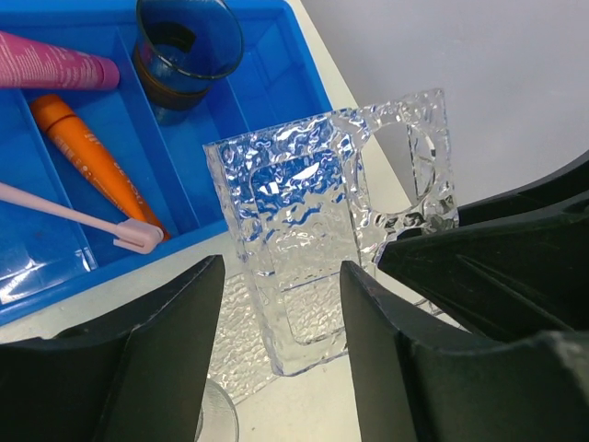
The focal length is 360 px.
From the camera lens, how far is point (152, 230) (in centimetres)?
25.3

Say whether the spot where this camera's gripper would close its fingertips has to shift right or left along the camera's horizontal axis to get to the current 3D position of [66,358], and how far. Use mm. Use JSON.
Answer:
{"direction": "left", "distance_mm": 26}

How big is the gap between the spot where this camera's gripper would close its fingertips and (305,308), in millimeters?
21

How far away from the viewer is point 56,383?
0.050 metres

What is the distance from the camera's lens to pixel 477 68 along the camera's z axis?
43.2 cm

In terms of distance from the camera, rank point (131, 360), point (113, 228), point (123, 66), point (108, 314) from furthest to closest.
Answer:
point (123, 66)
point (113, 228)
point (108, 314)
point (131, 360)

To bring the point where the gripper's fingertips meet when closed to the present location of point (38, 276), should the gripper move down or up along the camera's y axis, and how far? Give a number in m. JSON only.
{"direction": "down", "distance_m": 0.024}

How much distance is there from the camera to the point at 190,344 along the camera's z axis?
4.11 inches

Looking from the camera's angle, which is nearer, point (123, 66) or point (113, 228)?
point (113, 228)

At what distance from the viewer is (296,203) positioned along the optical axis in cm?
14.0

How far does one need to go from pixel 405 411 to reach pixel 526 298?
106mm

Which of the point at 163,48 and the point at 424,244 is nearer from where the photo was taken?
the point at 424,244

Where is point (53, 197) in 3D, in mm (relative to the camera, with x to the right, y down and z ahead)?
(-198, -23, 297)

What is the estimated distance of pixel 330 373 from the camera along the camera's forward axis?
422mm

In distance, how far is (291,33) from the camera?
1.217ft

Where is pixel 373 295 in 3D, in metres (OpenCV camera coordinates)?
(0.022, 0.019, 0.101)

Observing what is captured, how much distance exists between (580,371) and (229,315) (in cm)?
35.8

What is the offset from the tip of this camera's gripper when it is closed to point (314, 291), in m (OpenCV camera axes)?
(0.014, 0.010, 0.001)

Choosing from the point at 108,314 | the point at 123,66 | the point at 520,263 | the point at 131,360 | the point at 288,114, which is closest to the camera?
the point at 131,360

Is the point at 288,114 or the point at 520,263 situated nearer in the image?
the point at 520,263

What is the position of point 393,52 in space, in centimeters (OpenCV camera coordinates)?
(13.7, -23.4, 48.9)

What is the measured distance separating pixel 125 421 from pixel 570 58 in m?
0.487

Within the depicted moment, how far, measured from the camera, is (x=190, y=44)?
1.083ft

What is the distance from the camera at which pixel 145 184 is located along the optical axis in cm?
34.2

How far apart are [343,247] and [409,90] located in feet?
1.396

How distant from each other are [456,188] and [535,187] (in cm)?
39.0

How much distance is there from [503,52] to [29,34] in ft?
1.501
